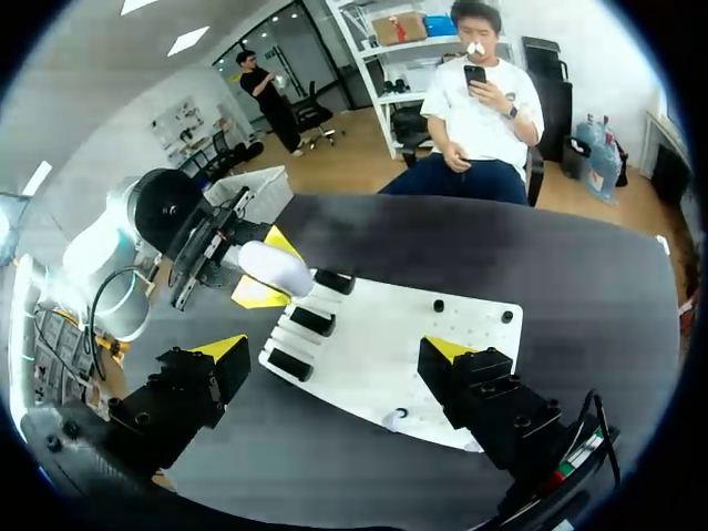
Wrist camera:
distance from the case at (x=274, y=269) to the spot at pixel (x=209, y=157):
4.2 meters
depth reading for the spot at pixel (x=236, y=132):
3.7 meters
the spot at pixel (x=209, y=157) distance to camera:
3.1 meters
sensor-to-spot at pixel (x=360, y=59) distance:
1.2 meters
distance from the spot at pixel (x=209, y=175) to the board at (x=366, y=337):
3.6 meters
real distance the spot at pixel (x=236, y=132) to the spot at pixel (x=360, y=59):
3.6 meters
